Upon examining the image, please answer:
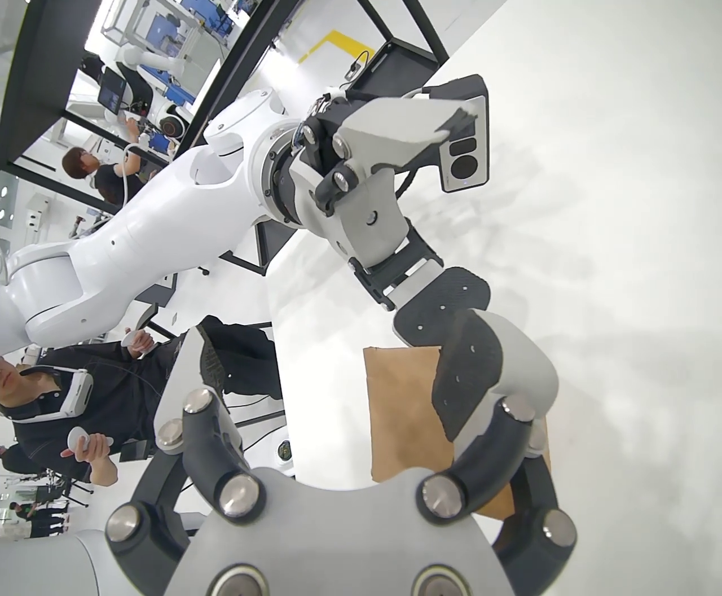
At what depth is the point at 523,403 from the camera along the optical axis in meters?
0.07

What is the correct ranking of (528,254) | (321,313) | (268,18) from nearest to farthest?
(528,254)
(321,313)
(268,18)

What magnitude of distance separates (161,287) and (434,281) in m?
2.82

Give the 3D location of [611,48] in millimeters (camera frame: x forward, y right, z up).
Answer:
(206, 230, 219)

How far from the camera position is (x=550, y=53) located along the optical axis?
24.5 cm

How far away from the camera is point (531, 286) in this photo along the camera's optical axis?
0.21m

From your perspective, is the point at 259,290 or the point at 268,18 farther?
the point at 259,290

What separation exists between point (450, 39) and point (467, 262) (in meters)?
1.62

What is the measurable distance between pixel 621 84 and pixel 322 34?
9.851 ft

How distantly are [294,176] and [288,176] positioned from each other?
27mm

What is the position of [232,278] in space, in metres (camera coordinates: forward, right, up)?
(1.908, -0.847, 0.112)

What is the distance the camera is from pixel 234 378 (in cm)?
86.9

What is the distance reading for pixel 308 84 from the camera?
2.08m

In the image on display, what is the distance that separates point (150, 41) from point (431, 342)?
503.0 centimetres

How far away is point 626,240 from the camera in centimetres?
17.3

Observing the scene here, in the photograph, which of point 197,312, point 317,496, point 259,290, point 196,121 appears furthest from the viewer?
point 197,312

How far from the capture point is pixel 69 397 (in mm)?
769

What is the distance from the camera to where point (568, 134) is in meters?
0.22

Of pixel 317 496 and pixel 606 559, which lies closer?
pixel 317 496

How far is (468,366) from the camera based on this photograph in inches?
3.31

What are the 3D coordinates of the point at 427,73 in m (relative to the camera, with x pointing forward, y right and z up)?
(0.658, 0.190, 0.566)

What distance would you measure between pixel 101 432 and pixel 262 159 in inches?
43.65

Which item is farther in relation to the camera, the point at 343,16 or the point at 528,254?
the point at 343,16
